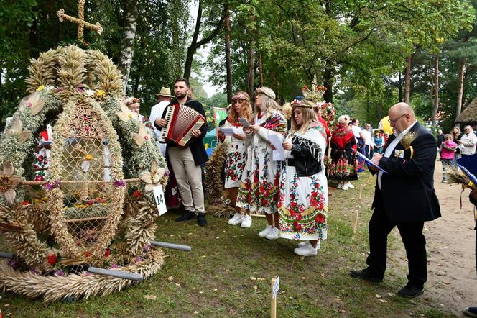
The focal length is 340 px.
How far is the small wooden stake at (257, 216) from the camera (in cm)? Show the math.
Edges: (251, 215), (265, 216)
True size: about 26.0 cm
Size in pixels = sqrt((265 - 251)^2 + (216 - 215)^2) = 14 px
Depth = focal length * true size / size in pixels = 340 * 26.0 / 14 = 631.4 cm
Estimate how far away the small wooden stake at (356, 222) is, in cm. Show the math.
Edges: (357, 209), (354, 234)
True size: about 40.8 cm
Size in pixels = sqrt((357 - 354)^2 + (234 - 209)^2) = 25 px
Depth = focal length * true size / size in pixels = 340 * 40.8 / 25 = 554.9 cm
